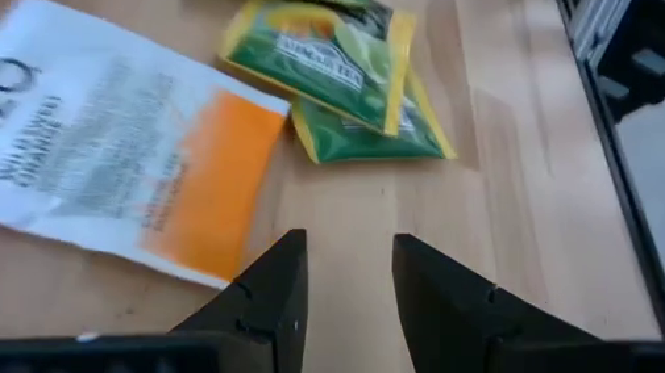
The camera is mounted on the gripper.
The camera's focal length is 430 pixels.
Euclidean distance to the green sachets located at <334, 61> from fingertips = 7.2cm
